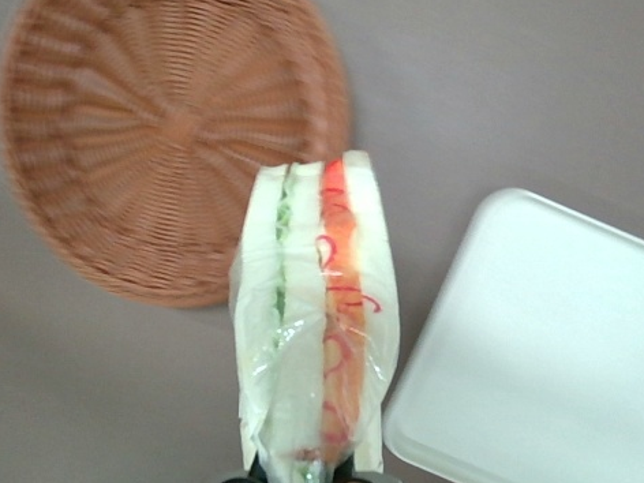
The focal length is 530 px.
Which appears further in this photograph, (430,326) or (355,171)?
(430,326)

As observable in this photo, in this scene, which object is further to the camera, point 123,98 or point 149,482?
point 149,482

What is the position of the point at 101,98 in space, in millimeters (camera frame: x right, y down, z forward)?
(-192, -124, 483)

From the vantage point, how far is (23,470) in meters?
0.548

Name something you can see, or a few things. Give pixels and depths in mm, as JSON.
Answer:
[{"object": "sandwich", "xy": [315, 311], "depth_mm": 165}, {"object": "empty basket", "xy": [145, 107], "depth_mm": 477}, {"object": "tray", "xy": [609, 378], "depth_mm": 447}]

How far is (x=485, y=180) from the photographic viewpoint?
0.451 metres

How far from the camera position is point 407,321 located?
47.3 centimetres

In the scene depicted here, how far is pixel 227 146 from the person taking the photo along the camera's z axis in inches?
18.45

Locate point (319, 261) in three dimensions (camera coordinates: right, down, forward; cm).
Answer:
(0.0, 0.7, 17.8)

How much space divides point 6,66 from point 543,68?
17.22 inches

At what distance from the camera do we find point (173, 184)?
0.479 m

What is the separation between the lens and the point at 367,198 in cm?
20.2

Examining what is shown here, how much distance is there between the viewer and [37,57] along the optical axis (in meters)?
0.461

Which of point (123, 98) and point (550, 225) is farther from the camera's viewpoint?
point (123, 98)

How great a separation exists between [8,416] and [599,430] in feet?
1.895

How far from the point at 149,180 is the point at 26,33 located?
0.144 metres

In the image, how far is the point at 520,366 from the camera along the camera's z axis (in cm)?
45.8

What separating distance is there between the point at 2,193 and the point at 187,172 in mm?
191
